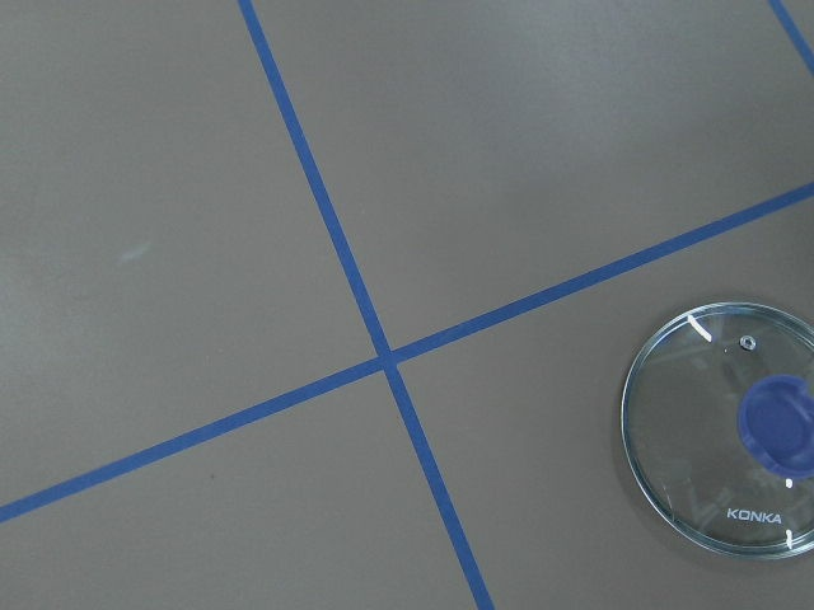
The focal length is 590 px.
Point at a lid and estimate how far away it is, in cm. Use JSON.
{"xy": [716, 403], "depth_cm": 41.7}
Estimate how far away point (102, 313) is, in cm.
42.7
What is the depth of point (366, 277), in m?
0.433
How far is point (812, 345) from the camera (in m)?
0.425
